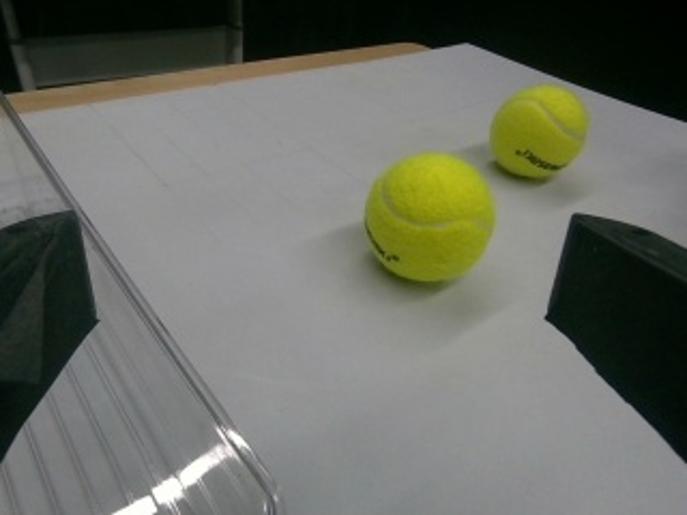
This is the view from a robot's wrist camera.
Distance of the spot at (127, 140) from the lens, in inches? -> 13.4in
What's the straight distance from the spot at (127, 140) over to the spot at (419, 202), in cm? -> 24.0cm
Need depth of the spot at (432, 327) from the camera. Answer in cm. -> 23.5cm
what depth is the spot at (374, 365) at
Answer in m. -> 0.210m
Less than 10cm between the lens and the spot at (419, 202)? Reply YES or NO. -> NO
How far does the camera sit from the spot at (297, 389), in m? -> 0.194m
